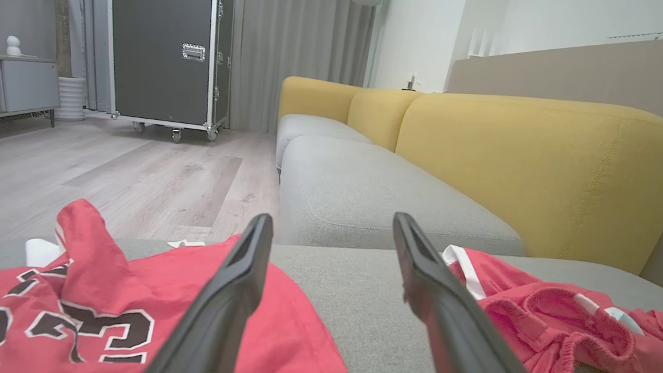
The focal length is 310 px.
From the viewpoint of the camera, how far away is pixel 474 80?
1.63 metres

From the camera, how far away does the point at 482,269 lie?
1.167ft

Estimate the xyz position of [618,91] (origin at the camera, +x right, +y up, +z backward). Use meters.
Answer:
(0.873, 0.289, -0.915)

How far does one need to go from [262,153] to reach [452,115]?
1692 mm

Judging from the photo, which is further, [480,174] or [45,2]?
[45,2]

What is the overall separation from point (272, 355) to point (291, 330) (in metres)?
0.04

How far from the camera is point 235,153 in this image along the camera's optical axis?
7.920 feet

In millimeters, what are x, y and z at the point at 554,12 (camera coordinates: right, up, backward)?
(1073, 838, -1473)

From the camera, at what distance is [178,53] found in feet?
7.31

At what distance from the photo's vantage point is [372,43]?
342.8cm

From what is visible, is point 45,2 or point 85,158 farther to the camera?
point 45,2

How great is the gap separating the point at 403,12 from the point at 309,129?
1.55 m

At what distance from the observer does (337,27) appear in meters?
3.39

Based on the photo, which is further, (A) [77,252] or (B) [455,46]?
(B) [455,46]

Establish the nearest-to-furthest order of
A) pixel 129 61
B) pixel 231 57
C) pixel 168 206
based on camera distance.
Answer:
pixel 168 206
pixel 129 61
pixel 231 57

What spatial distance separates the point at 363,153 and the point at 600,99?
807mm

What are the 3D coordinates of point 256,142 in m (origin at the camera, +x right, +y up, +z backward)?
(-0.704, 0.412, -2.918)

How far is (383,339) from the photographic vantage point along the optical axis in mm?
270

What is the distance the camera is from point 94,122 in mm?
2644

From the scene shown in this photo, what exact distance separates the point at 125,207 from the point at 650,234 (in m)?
1.72

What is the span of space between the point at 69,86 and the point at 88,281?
3.06 m

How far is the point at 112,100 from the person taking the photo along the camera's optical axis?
2.24 metres

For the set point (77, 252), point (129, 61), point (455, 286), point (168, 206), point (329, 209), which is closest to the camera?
point (455, 286)
